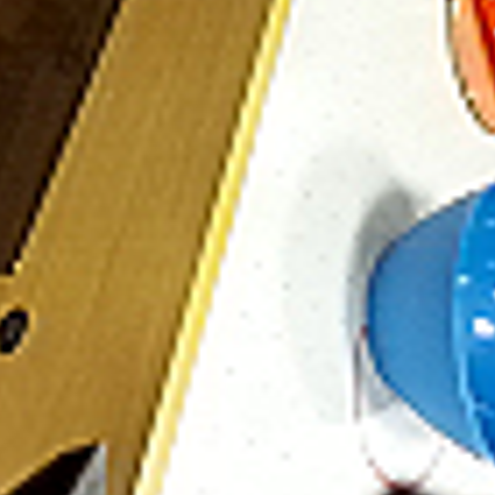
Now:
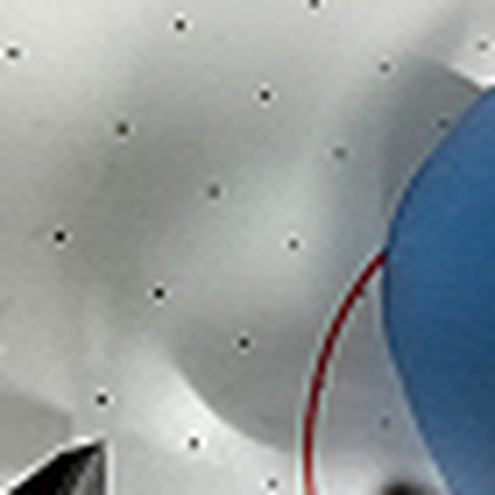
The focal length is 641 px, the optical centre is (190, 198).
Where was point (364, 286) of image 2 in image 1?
[365, 333]
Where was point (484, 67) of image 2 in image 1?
[388, 226]
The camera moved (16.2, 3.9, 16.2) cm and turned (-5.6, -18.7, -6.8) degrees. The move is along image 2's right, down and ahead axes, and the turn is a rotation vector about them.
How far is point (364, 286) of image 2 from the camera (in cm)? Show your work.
Match in image 1: (365, 333)
Lens distortion: small
Corrected for the turn = (365, 333) rotated by (5.6, 18.7, 6.8) degrees = (598, 320)
Shift in x = 598 - 364 = 234 px
Pixels from centre = 598 - 190 = 408 px
Depth = (focal length × move right - pixels from centre × move ahead) / shift = (641 × 16.2 - 408 × 16.2) / 234 = (10384.2 - 6609.6) / 234 = 3774.6 / 234 = 16.1 cm
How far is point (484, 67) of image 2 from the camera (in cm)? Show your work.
Match in image 1: (388, 226)
Lens distortion: small
Corrected for the turn = (388, 226) rotated by (5.6, 18.7, 6.8) degrees = (650, 204)
Shift in x = 650 - 484 = 166 px
Pixels from centre = 650 - 190 = 460 px
Depth = (focal length × move right - pixels from centre × move ahead) / shift = (641 × 16.2 - 460 × 16.2) / 166 = (10384.2 - 7452) / 166 = 2932.2 / 166 = 17.7 cm
